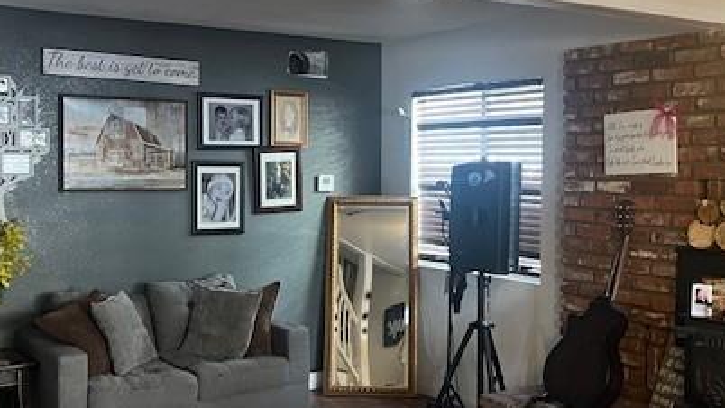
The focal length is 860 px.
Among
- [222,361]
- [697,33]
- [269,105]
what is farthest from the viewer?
[269,105]

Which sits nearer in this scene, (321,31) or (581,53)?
(581,53)

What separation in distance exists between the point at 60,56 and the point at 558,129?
2.68 metres

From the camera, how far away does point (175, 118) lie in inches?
197

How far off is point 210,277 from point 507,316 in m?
1.76

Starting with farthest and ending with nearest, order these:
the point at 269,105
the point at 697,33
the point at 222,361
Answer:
the point at 269,105, the point at 222,361, the point at 697,33

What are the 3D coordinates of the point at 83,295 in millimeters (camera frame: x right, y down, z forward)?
(-1503, 491, 4612)

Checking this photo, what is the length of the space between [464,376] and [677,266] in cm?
168

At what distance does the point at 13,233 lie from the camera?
4378 millimetres

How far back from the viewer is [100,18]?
15.5 feet

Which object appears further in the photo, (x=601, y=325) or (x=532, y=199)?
(x=532, y=199)

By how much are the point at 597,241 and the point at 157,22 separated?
8.89 ft

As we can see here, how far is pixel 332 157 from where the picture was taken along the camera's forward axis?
5679 millimetres

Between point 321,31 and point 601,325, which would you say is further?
point 321,31

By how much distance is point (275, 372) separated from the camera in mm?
4595

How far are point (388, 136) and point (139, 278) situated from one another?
1930mm

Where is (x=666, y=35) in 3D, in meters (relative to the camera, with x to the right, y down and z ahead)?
(1.39, -0.77, 3.96)

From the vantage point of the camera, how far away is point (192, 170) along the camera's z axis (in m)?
5.10

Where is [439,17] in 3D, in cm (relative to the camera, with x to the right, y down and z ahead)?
(42, -103, 476)

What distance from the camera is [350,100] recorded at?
5.74 m

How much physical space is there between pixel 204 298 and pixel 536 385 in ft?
6.03

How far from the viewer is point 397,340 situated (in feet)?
17.9

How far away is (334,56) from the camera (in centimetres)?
564
